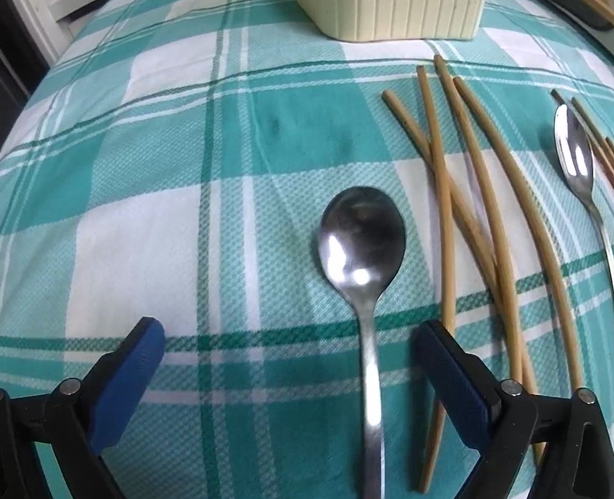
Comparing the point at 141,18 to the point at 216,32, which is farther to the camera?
the point at 141,18

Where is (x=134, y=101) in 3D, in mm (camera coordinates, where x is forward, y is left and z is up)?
(182, 125, 108)

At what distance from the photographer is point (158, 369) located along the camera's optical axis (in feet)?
0.360

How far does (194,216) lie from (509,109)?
8.34 inches

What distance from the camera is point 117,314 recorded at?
0.119 metres

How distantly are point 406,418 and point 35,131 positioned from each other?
343 mm

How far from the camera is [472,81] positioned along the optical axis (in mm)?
177

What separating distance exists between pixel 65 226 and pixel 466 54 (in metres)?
0.318

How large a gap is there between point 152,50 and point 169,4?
15.1 centimetres

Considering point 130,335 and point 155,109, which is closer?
point 130,335

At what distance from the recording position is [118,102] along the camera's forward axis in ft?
0.607

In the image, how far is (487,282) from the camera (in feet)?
0.389

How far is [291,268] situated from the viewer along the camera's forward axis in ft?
0.413

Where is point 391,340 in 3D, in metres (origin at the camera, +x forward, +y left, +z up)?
(0.112, -0.033, -0.035)

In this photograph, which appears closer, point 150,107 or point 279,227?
point 279,227

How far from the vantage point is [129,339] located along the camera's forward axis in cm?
9.0

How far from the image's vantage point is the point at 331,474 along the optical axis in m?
0.091
